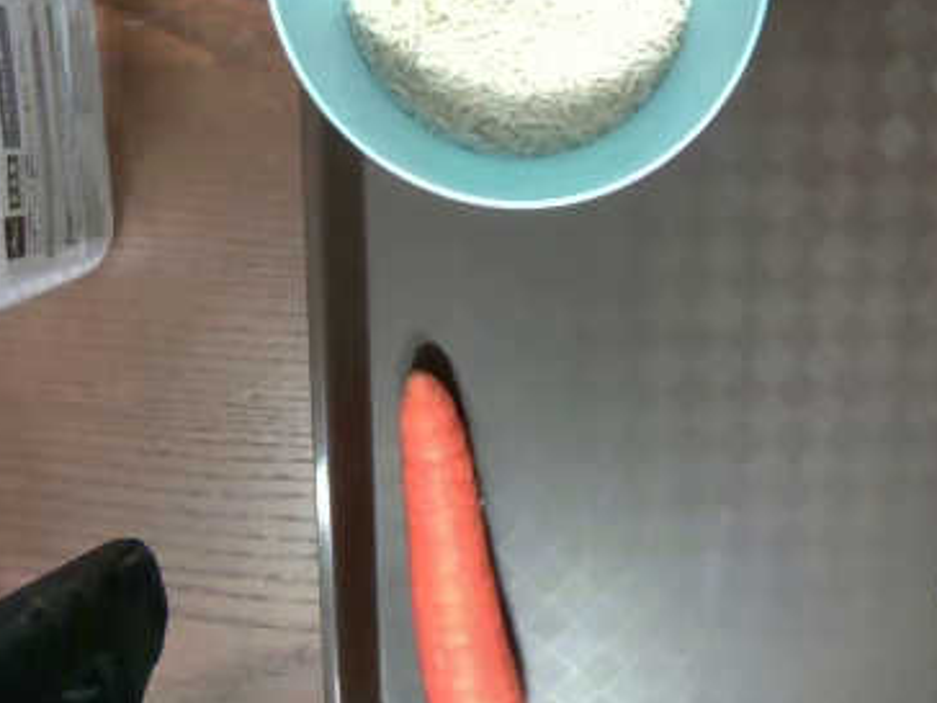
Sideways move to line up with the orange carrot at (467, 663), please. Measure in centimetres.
2.8 cm left
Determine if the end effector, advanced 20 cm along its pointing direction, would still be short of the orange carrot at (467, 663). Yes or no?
no
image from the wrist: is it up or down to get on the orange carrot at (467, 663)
down
